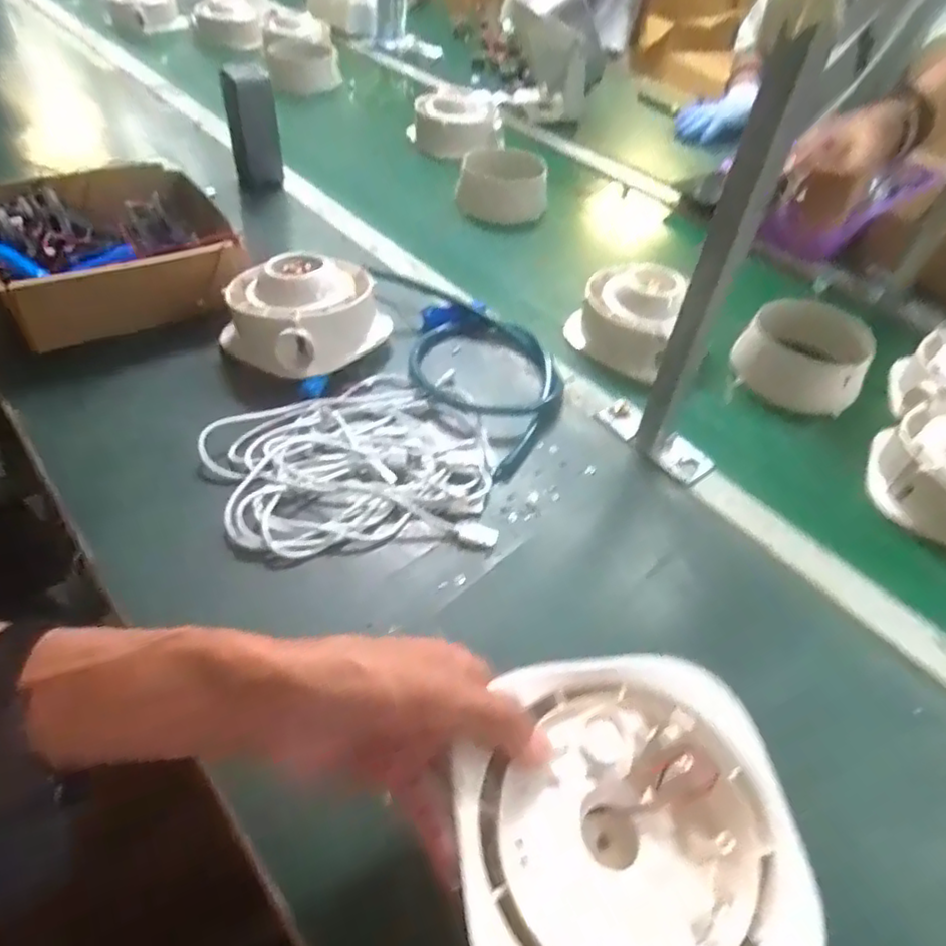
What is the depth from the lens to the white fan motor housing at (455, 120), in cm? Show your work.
Edges: (407, 130), (503, 130)
Real size parallel to the image plane: about 15.4 cm
Size in pixels = 503 - 407 = 96 px
Focal length: about 650 px
Depth = focal length * real size / size in pixels = 650 * 15.4 / 96 = 104.3 cm
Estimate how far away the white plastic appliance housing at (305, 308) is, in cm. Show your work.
Edges: (224, 327), (393, 326)
Real size parallel to the image plane: about 15.7 cm
Size in pixels = sqrt((393 - 224)^2 + (327 - 326)^2) = 169 px
Depth = focal length * real size / size in pixels = 650 * 15.7 / 169 = 60.4 cm
